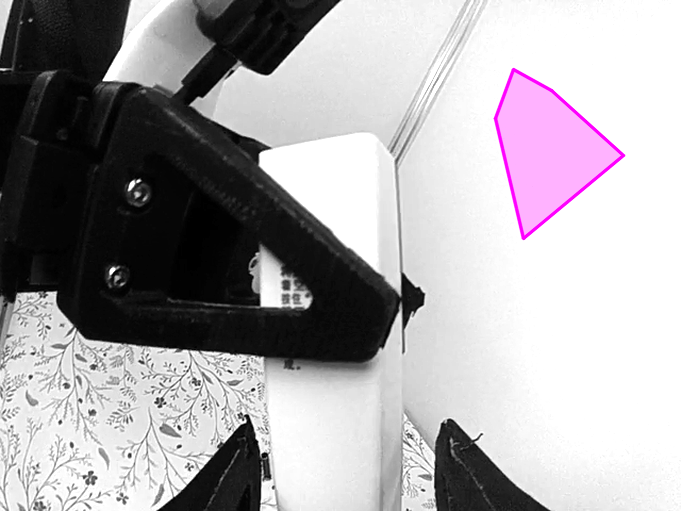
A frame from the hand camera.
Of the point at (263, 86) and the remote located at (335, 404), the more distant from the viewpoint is the point at (263, 86).
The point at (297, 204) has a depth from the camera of 7.1 cm.
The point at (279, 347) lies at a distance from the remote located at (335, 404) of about 1.9 cm.
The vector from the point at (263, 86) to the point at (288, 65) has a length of 5.8 cm.
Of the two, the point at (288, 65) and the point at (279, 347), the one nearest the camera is the point at (279, 347).
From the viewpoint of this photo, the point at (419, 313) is 69.8 cm away.
